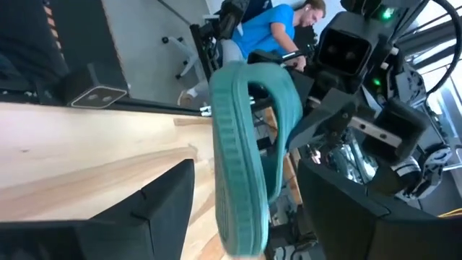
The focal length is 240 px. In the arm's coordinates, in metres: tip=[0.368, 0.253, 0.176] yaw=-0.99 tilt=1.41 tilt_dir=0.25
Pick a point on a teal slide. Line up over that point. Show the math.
Teal slide: pixel (247, 172)
Going straight down, the gripper lands at: (8, 245)
Gap right in the picture ≈ 0.016 m
Gap up in the picture ≈ 0.012 m
Picture right, in the arm's axes = (cos(yaw), sin(yaw)) = (cos(-0.99), sin(-0.99)) = (0.549, -0.836)
Picture up, in the arm's axes = (-sin(yaw), cos(yaw)) = (0.836, 0.549)
Move = gap right * picture right + gap up * picture up = 0.016 * (0.549, -0.836) + 0.012 * (0.836, 0.549) = (0.019, -0.007) m
Target = tip + move = (0.368, 0.253) + (0.019, -0.007) = (0.387, 0.246) m
Distance to move = sqrt(0.019^2 + (-0.007)^2) = 0.02025 m
Already lined up (within 0.02 m)? 0.02025 >= 0.02, so no
